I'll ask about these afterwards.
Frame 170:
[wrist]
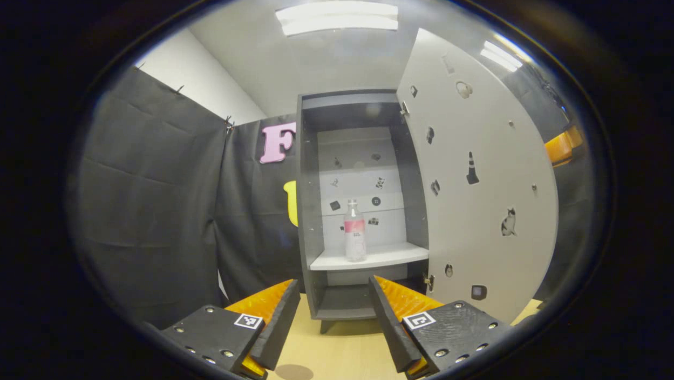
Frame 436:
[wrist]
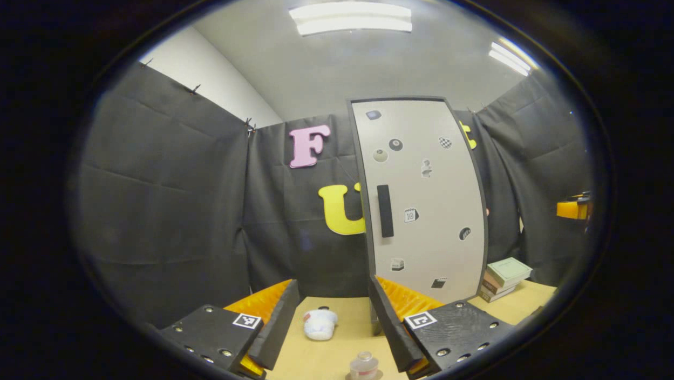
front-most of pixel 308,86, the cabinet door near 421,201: The cabinet door near 421,201
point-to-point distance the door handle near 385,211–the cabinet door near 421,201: 120 millimeters
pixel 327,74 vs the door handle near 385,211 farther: Pixel 327,74
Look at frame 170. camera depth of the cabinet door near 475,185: 247 millimeters
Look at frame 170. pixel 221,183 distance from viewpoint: 1133 millimeters
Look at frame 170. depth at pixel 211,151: 1136 millimeters
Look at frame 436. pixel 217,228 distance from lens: 857 millimeters
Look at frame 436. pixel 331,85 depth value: 2336 millimeters
